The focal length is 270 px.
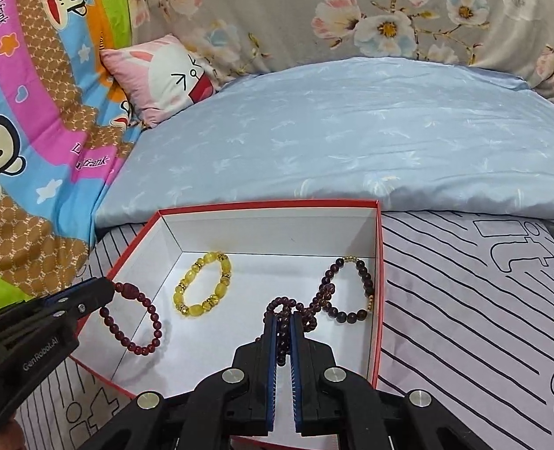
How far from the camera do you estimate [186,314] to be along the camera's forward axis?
0.240 meters

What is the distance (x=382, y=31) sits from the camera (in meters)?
0.734

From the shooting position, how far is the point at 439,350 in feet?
0.526

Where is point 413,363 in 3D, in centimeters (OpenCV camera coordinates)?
(9.8, 9.7, 15.9)

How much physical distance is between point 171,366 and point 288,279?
0.133 meters

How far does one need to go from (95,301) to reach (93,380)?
138 millimetres

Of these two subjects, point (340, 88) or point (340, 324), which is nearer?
point (340, 324)

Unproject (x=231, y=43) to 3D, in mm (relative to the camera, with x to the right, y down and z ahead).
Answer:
(-175, -698, 865)

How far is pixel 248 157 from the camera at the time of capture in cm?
40.1

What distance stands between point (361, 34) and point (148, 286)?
3.266ft

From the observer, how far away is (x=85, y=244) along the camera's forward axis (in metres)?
0.386

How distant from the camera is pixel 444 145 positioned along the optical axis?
0.330 m

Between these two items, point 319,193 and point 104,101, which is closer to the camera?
point 319,193

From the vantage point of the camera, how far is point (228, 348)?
0.206m

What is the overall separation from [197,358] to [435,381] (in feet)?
0.618

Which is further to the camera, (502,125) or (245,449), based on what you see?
(502,125)

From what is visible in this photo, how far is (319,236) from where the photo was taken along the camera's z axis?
0.248 m

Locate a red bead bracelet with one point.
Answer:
[134,320]

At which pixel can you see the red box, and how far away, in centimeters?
(379, 294), 14.7 centimeters
